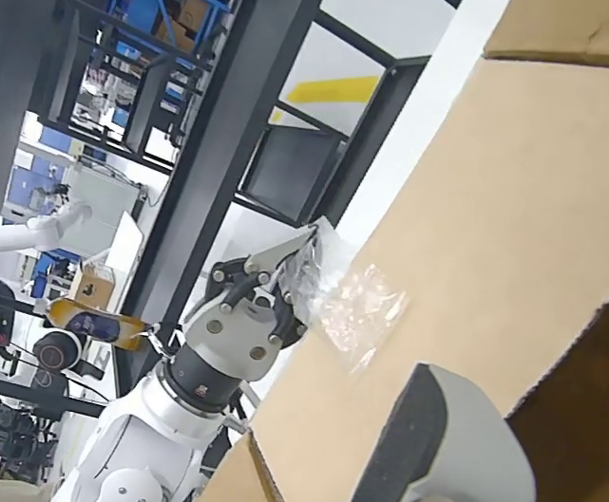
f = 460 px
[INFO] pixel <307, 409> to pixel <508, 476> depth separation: 169mm
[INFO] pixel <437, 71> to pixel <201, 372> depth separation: 221mm
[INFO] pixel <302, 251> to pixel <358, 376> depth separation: 118mm
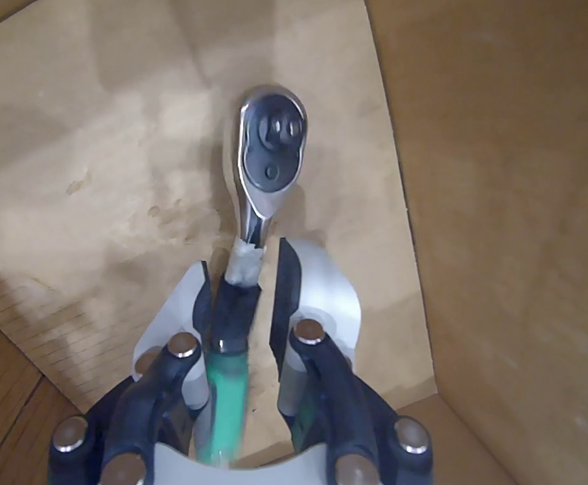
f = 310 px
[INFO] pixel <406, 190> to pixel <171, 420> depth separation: 97mm
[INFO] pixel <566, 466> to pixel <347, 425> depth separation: 73mm
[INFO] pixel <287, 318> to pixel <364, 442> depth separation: 35mm
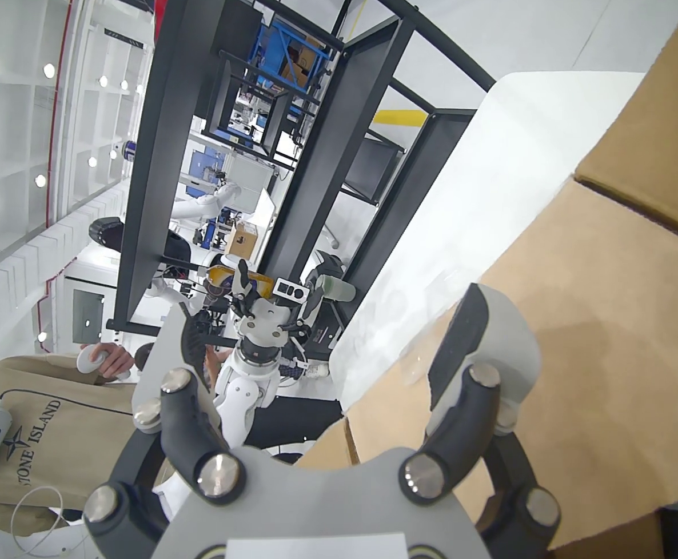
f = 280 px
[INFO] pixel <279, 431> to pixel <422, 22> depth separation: 453mm
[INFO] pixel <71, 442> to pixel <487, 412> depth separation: 560mm
